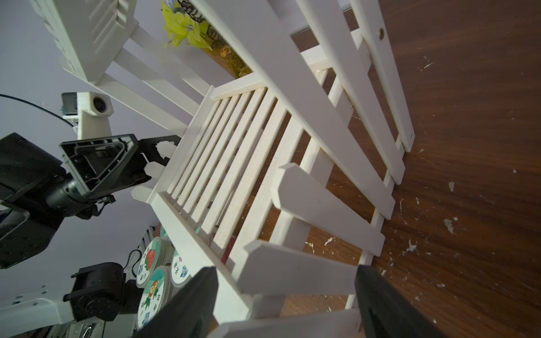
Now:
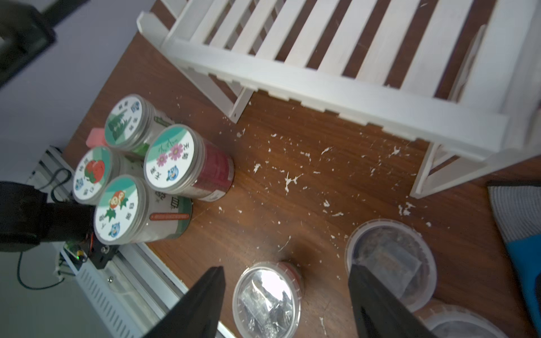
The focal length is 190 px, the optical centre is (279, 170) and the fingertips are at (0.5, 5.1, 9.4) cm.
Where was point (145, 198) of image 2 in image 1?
[165, 292]
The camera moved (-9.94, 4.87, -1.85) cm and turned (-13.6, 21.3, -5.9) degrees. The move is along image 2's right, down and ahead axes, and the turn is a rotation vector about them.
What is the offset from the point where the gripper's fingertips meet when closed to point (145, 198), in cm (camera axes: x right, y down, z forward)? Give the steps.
Match in image 1: (165, 292)
Lens distortion: small
Corrected for the turn = (165, 292) rotated by (13.6, -21.3, 5.9) degrees = (48, 249)
Disparity in x = 48 − 145 = -97 px
Pixels from centre = 48 − 279 = -231 px
Depth = (focal length × move right − pixels from centre × move ahead) ÷ disparity = (190 × (-9.94) − (-231) × (-1.85)) ÷ (-97) = (-1888.6 − 427.35) ÷ (-97) = -2315.95 ÷ (-97) = 23.9 cm
Right of the camera ≈ -17.0 cm
Down from the camera ≈ 3.4 cm
Offset = (right, down, depth) − fingertips = (-17.0, 3.4, 23.9) − (0.5, 5.1, 9.4) = (-17.5, -1.7, 14.5) cm
Is that point where the fingertips would close? no
